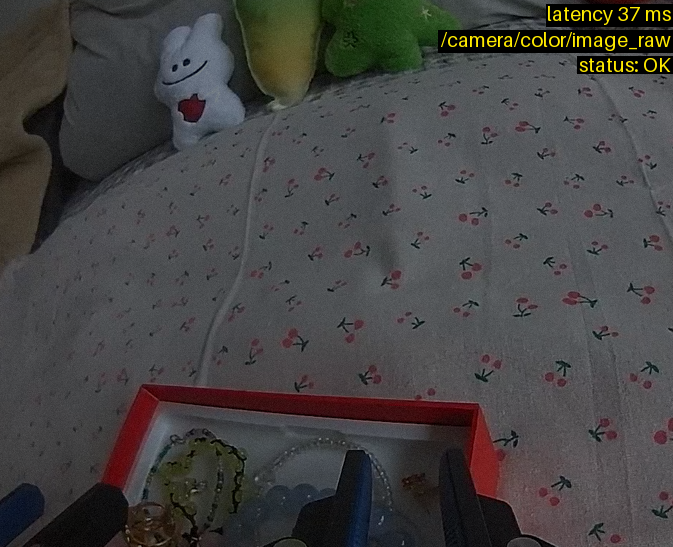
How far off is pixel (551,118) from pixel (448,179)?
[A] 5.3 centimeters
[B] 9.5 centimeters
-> [B] 9.5 centimeters
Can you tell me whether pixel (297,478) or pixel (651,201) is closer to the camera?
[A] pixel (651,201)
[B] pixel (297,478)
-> [B] pixel (297,478)
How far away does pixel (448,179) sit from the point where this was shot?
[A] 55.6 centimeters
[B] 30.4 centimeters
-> [B] 30.4 centimeters
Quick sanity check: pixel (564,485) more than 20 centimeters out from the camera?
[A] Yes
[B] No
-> [B] No
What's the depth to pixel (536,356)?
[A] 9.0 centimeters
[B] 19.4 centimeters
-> [B] 19.4 centimeters
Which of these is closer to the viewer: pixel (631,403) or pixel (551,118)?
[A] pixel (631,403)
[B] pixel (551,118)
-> [A] pixel (631,403)
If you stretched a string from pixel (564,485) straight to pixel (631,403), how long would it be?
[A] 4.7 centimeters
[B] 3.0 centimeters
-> [A] 4.7 centimeters
